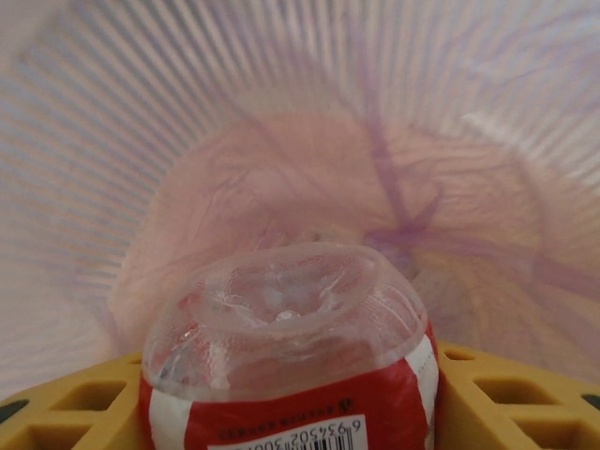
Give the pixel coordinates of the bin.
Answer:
[131, 142]

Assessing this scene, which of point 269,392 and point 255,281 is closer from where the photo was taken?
point 269,392

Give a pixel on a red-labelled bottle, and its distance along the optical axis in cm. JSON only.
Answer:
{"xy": [291, 412], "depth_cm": 5.8}

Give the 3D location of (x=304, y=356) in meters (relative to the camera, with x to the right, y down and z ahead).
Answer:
(0.001, 0.022, 0.061)

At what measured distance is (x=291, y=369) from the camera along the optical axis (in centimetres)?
6.0

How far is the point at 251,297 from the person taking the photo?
7.6 centimetres

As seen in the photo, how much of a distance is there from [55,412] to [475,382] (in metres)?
0.075

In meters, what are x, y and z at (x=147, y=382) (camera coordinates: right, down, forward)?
(-0.026, 0.028, 0.064)

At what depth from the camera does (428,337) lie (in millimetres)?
72

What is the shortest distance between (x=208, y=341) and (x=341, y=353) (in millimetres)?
23

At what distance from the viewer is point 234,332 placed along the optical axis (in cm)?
6.5

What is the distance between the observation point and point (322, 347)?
62mm

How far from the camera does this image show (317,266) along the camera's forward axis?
0.080m

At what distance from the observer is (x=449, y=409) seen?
7.0 cm

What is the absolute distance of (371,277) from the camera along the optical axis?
0.249ft

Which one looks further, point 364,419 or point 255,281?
point 255,281

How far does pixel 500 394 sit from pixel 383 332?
30 millimetres

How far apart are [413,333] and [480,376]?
1.6 centimetres
